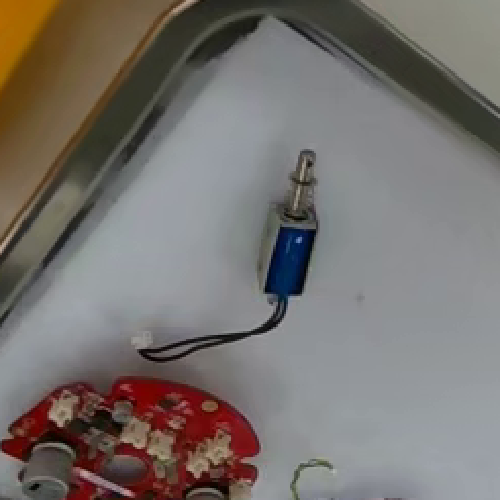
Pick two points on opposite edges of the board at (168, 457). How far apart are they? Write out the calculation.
Real size ≈ 9.5 cm
Opposite edges: (16, 421), (256, 479)
Size in the image = √((256 − 16)² + (479 − 421)²) = 247 px
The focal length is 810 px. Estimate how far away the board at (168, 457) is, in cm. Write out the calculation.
Depth = focal length × real size / size in the image = 810 × 9.5 / 247 = 31.2 cm
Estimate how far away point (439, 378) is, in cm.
32.6
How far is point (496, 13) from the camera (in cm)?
26.3
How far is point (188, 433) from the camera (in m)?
0.296
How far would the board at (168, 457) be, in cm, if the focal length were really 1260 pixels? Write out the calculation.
Depth = focal length × real size / size in the image = 1260 × 9.5 / 247 = 48.5 cm
